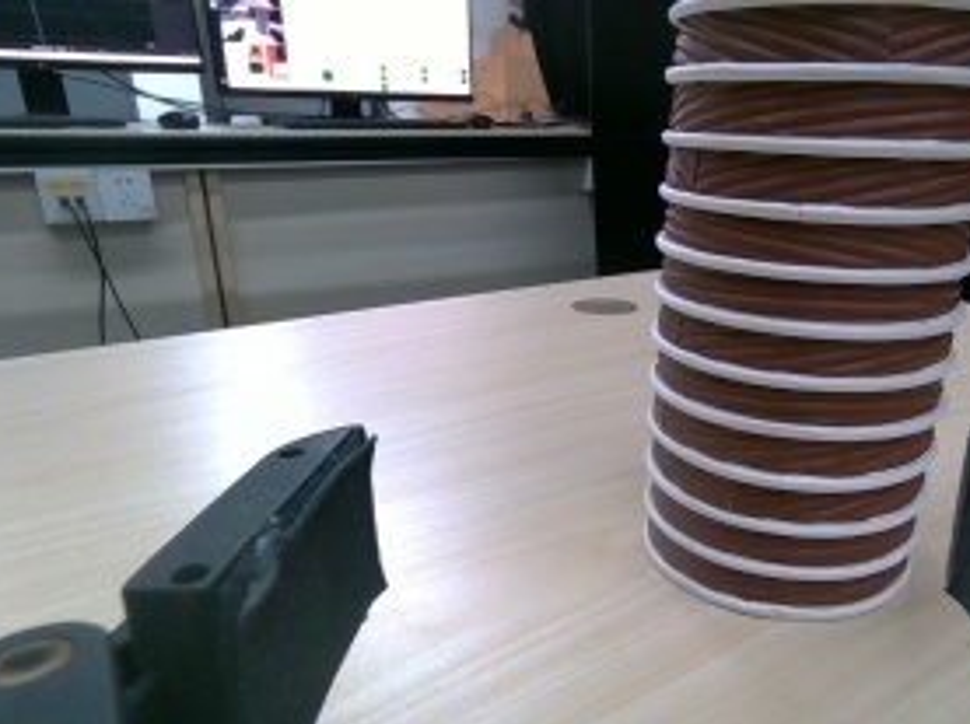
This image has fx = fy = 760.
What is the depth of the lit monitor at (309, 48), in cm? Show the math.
Real size ≈ 55.0 cm
Endpoints: (222, 48), (470, 48)
Apparent size = 470 - 222 = 248 px
Depth = focal length · real size / apparent size = 760 · 55.0 / 248 = 168.5 cm
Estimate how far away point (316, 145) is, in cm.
143.2
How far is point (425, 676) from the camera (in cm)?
19.5
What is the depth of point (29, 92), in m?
1.53
